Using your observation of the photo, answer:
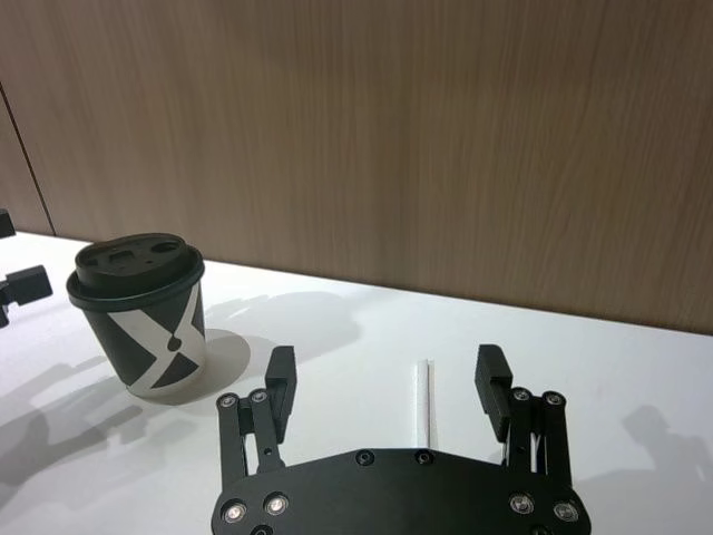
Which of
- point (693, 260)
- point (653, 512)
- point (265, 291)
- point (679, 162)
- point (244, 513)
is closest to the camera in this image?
point (244, 513)

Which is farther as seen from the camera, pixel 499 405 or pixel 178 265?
pixel 178 265

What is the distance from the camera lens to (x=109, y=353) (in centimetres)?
30.4

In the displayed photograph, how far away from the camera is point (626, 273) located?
1.246 feet

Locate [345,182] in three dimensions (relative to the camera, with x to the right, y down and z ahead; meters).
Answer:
(-0.012, -0.083, 0.426)

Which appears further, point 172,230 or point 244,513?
point 172,230

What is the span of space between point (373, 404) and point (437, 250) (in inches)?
6.76

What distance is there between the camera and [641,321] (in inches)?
15.63

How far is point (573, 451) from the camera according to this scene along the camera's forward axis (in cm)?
28.3

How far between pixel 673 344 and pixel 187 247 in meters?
0.409

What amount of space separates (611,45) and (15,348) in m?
0.539

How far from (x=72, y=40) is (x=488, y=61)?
0.418m

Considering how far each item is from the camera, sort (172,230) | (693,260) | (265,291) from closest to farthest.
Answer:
(693,260) → (265,291) → (172,230)

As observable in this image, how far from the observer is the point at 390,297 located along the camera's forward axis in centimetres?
44.8

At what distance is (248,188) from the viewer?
1.528 ft

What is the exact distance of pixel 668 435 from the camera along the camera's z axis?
0.294 metres

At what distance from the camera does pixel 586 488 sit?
0.854 feet

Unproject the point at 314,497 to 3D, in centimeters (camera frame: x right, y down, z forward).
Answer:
(-1.0, 5.5, 10.4)

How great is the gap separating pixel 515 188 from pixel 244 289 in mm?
290

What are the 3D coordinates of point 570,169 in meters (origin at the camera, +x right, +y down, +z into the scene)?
(0.173, -0.079, 0.355)

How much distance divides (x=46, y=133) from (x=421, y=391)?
0.526 metres

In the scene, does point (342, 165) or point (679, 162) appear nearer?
point (679, 162)

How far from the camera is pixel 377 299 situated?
44.5cm
